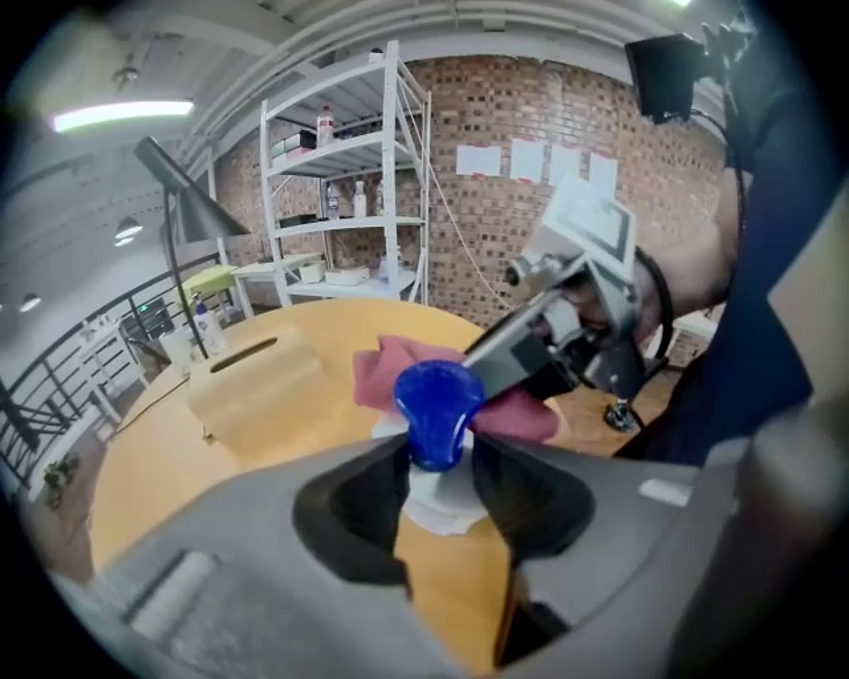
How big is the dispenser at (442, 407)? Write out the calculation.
Real size ≈ 5.3 cm
Opposite edges: (428, 360), (459, 459)
Apparent size = sqrt((459 - 428)^2 + (459 - 360)^2) = 104 px
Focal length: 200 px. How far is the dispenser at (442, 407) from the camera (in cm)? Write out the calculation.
Depth = focal length * real size / apparent size = 200 * 5.3 / 104 = 10.2 cm
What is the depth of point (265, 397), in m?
0.262
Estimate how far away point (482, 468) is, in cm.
8.5
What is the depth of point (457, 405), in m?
0.098
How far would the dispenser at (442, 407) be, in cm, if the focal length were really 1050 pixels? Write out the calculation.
Depth = focal length * real size / apparent size = 1050 * 5.3 / 104 = 53.5 cm
